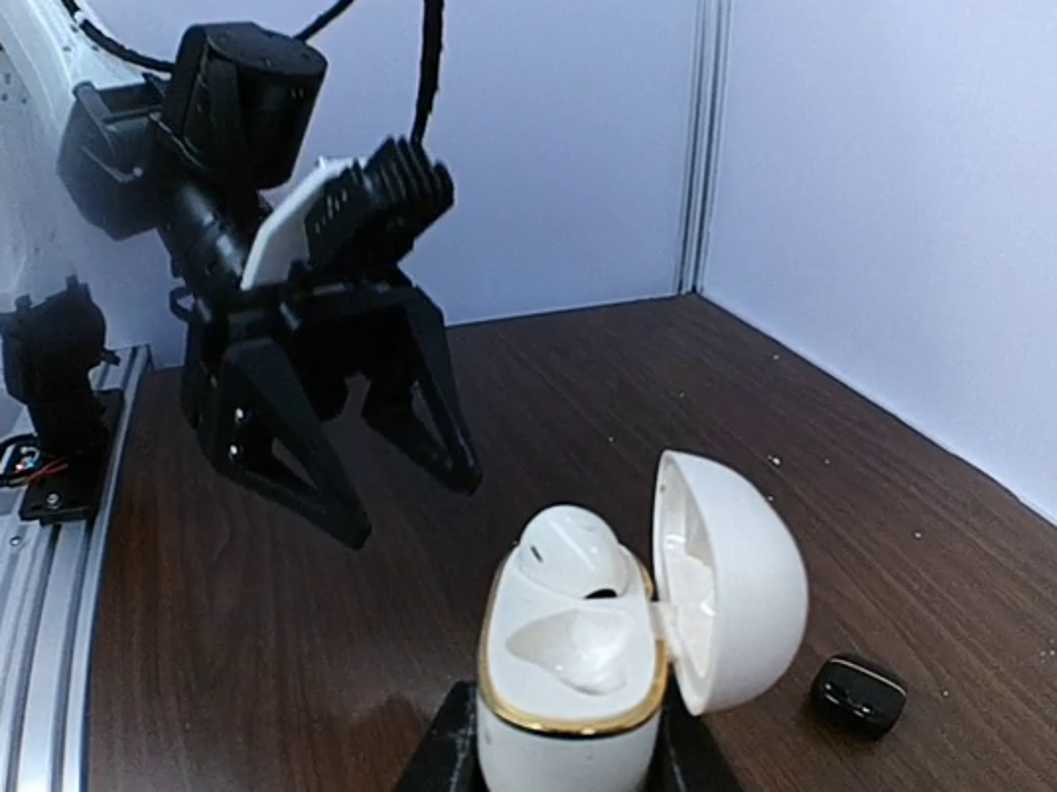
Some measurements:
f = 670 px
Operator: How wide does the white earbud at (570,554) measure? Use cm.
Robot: 1.6 centimetres.
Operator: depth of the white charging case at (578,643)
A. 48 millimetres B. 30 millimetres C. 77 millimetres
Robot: C.
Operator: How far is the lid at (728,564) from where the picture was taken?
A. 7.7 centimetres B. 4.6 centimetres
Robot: A.
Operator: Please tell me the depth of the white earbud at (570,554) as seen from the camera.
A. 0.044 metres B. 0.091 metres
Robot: B.
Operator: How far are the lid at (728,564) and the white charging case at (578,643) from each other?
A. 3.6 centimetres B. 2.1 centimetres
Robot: B.
